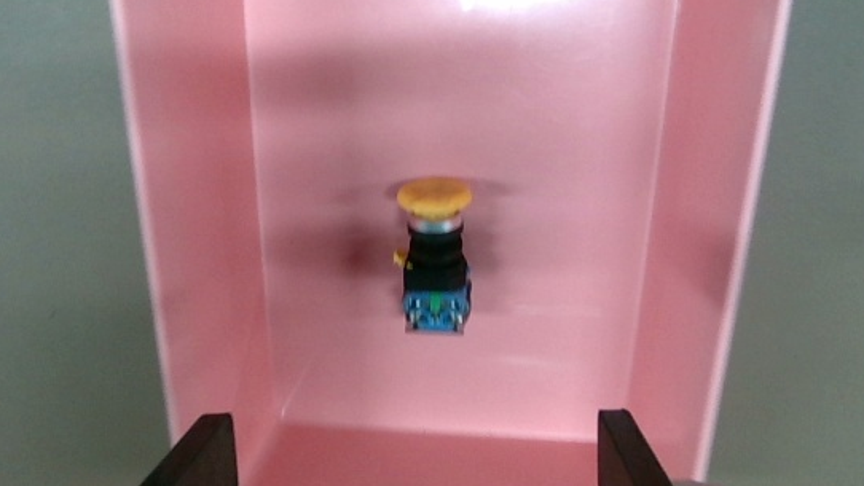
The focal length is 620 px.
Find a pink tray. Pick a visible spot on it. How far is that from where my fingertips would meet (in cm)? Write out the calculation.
Where the fingertips would meet: pixel (417, 423), depth ≈ 16.4 cm
Pink tray: pixel (547, 21), depth ≈ 30.5 cm
Ahead = object depth - fingertip depth = 30.5 - 16.4 = 14.1 cm
Right of the fingertips ≈ 5.5 cm
Down from the fingertips ≈ -14.8 cm
Distance = √(ahead² + right² + down²) = √(14.1² + 5.5² + (-14.8)²) = 21.2 cm
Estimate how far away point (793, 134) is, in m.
0.32
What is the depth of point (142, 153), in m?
0.25
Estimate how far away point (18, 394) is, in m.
0.40
